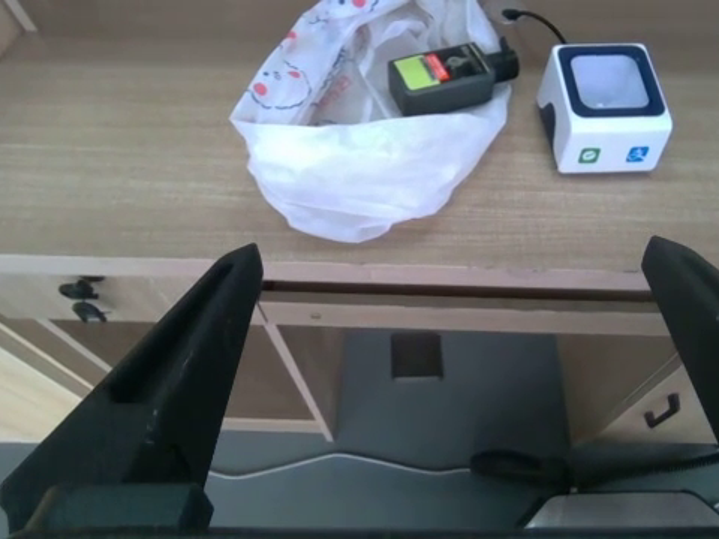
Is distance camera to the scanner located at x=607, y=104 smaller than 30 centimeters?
no

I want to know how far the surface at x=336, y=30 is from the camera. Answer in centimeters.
53.8

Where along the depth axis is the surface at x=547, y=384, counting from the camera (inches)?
42.0

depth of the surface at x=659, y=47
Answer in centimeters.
57.0

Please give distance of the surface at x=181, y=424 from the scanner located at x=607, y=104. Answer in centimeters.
45.5

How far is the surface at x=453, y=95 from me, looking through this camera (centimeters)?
49.7

